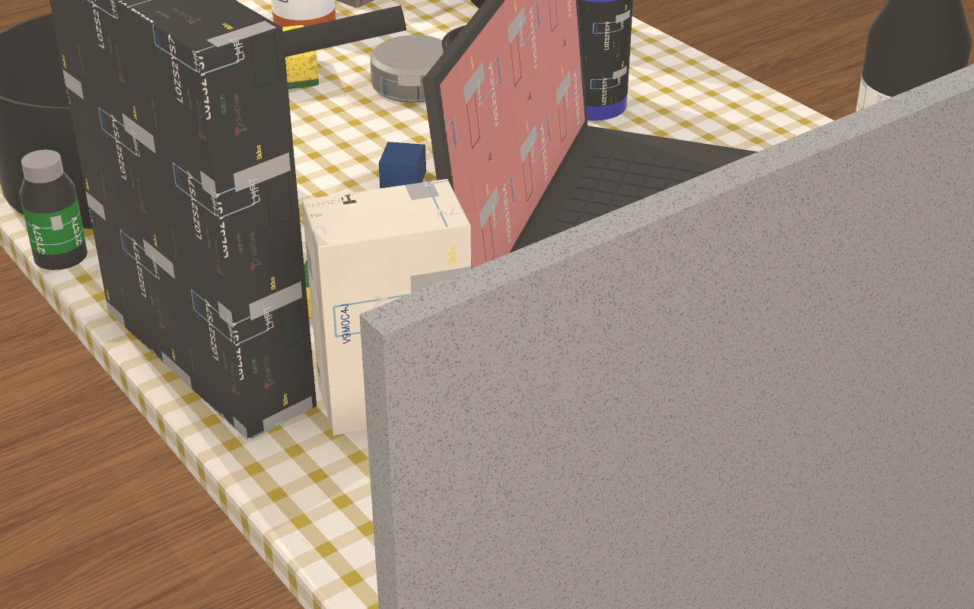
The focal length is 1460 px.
* **the block near (402, 164) distance from lens:** 4.1 ft
* **Distance (the can near (404, 66), the box near (195, 194)):** 1.7 ft
* **the bottle near (51, 212) estimated length:** 0.3 ft
* **depth to the box near (195, 194):** 3.0 ft
